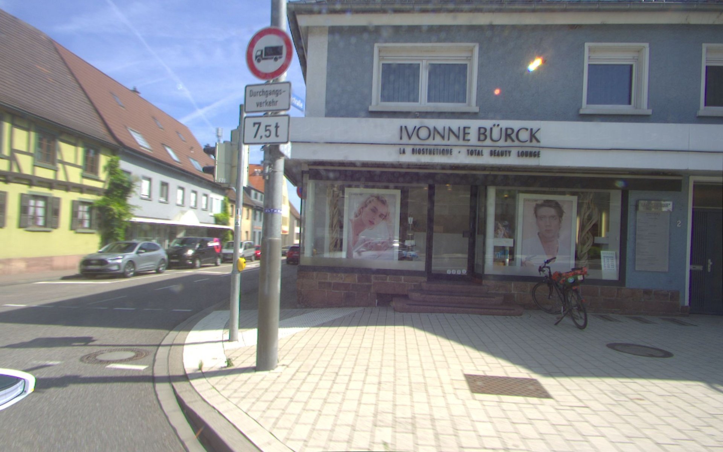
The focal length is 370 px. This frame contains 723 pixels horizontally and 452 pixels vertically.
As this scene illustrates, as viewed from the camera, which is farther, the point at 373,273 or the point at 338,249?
the point at 338,249

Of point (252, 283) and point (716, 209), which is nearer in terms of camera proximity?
point (716, 209)

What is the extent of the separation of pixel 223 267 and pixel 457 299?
19.6 metres

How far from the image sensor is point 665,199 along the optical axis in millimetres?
7655

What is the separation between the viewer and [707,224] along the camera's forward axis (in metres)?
7.70

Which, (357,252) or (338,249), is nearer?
(357,252)

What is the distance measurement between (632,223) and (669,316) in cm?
194

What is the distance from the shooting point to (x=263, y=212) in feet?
153

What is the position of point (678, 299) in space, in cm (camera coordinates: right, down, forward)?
(646, 131, 756)

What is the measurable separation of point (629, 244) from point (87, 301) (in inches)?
502

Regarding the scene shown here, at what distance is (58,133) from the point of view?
16.7 m

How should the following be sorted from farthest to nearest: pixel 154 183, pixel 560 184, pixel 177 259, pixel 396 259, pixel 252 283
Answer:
pixel 154 183 > pixel 177 259 > pixel 252 283 > pixel 396 259 > pixel 560 184

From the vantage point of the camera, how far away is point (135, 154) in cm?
2174

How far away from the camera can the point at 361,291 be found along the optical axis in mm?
8391

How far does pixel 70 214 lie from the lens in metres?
17.8

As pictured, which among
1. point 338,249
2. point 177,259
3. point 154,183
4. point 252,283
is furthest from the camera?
point 154,183

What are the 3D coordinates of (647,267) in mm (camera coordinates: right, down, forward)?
(5901, 694, 7652)

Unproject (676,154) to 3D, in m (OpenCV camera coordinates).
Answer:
(5.67, -1.36, 6.66)

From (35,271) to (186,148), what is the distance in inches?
641

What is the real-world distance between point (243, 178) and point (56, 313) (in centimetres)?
529

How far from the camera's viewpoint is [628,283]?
25.3 feet

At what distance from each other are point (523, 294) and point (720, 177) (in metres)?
4.53

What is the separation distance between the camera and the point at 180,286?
42.9 ft
